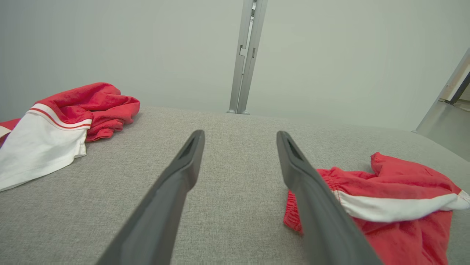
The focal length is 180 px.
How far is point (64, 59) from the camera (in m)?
0.621
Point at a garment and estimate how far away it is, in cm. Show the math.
Pixel: (79, 116)
Endpoints: (48, 97), (74, 158)
Apparent size = √((74 − 48)² + (158 − 97)²) = 66 px
Real size ≈ 9.6 cm
Distance from the camera = focal length × real size ÷ apparent size = 180 × 9.6 ÷ 66 = 26.2 cm
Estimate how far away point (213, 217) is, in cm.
20.6
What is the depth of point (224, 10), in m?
0.601
